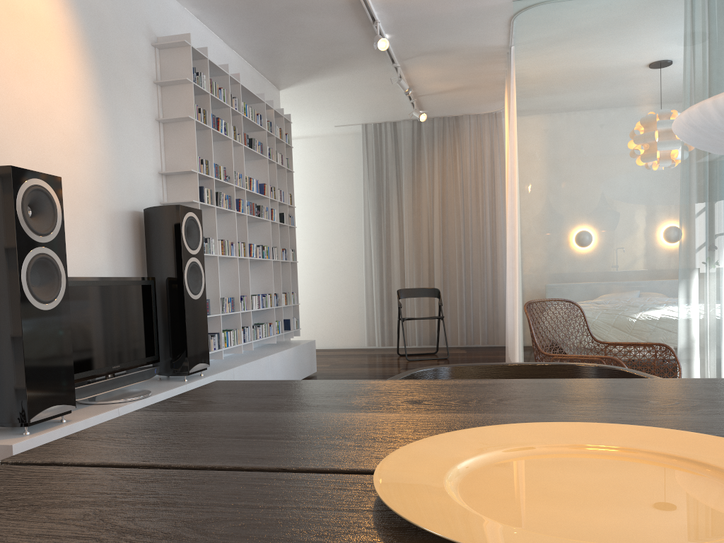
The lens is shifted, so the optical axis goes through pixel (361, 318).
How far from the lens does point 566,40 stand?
433 cm

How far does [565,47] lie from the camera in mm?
4333

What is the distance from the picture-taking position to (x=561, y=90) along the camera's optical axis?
14.3ft

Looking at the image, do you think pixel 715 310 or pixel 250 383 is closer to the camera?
pixel 250 383

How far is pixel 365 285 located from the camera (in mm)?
7751

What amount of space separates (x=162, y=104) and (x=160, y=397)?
193 cm

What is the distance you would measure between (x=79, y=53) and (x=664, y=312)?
393 centimetres

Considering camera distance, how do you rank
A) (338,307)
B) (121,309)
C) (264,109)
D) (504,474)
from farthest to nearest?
(338,307) → (264,109) → (121,309) → (504,474)

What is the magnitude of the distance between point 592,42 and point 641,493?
14.8ft

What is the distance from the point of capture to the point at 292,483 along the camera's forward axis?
552mm

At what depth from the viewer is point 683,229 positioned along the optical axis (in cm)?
425

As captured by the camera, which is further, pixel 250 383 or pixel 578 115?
pixel 578 115

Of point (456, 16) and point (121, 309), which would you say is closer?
point (121, 309)

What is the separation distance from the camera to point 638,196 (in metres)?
4.30

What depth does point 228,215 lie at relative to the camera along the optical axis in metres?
4.52

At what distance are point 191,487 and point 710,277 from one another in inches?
176

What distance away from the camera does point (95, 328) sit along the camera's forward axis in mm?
2946

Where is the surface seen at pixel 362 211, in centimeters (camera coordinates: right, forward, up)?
(0, 804, 137)

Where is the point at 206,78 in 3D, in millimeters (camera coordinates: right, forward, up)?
(-1031, 4135, 1585)

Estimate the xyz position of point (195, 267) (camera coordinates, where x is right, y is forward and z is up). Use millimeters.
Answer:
(-982, 3688, 300)

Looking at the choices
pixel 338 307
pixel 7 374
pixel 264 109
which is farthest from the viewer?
pixel 338 307

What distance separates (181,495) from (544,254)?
4.22m

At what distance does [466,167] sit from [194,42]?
3809mm
